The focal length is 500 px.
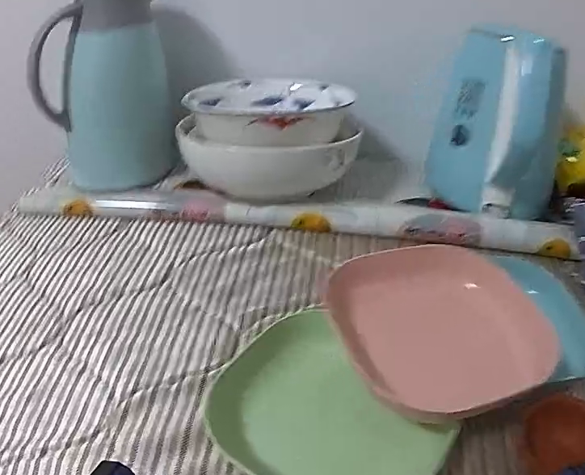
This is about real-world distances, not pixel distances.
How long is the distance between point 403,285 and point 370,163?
0.298m

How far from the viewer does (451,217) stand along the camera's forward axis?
1.506 ft

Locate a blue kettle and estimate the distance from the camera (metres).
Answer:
(496, 123), 0.447 metres

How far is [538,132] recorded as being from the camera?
1.275ft

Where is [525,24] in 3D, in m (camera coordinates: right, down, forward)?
(0.274, -0.277, 0.528)

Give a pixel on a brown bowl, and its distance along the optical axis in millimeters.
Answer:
(569, 434), 272 millimeters

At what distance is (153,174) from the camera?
55.2 centimetres

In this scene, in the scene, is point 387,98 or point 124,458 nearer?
point 124,458

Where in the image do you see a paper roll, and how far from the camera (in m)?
(291,215), 0.472 m

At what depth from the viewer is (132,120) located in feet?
1.678

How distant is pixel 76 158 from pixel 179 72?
17.2cm

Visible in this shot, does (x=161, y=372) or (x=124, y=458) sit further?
(x=161, y=372)

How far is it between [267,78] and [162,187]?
7.30 inches

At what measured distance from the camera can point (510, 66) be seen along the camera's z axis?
16.43 inches

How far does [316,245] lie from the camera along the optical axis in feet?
1.515

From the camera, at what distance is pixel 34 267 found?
432mm

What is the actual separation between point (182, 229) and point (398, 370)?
10.68 inches

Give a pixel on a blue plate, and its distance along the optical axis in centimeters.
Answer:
(557,304), 37.3 centimeters

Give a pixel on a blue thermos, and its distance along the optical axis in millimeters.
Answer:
[109, 83], 482 millimeters

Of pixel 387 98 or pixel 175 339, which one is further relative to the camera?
pixel 387 98

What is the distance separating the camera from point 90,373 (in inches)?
13.05

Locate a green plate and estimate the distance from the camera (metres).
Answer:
(321, 422), 0.295 metres

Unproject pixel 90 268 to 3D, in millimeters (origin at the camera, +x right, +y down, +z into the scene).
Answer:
(-186, 23, 432)
